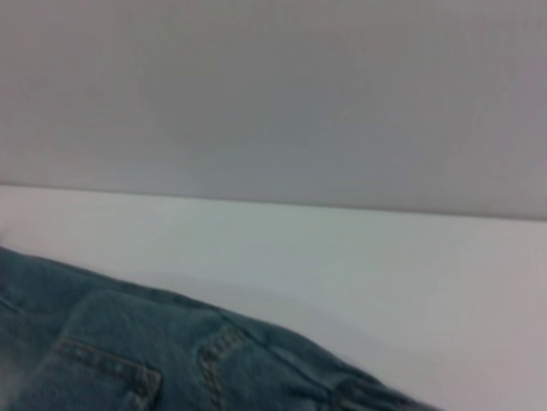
Can you tell how far the grey wall at column 274, row 93 is from the camera? Tell me briefly. -> Around 33.0 cm.
How far into the scene is the spot at column 444, row 32, counting from the camera? Tell me briefly. -> Estimated at 26.9 cm.
Can you tell me whether the spot at column 163, row 14 or the spot at column 61, row 157 is closer to the camera? Tell me briefly. -> Should be the spot at column 163, row 14.
How far off is the spot at column 248, row 194 from whoever took this picture? Tell me briefly. -> Its depth is about 41.4 cm.
